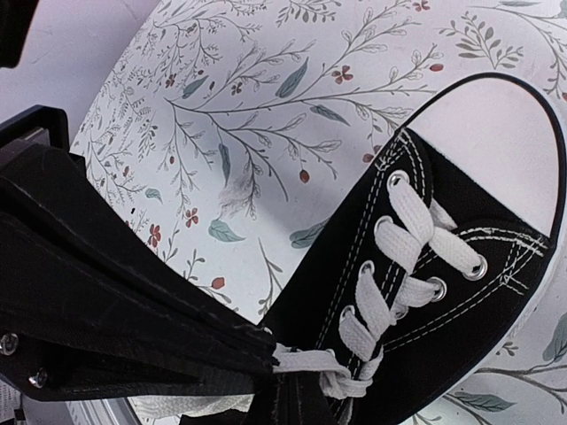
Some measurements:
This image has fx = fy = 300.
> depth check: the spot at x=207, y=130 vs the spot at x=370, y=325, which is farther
the spot at x=207, y=130
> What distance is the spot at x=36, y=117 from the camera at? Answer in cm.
7.4 centimeters
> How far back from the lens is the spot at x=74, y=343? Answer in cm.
4.4 centimeters
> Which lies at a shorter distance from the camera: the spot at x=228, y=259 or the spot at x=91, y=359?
the spot at x=91, y=359
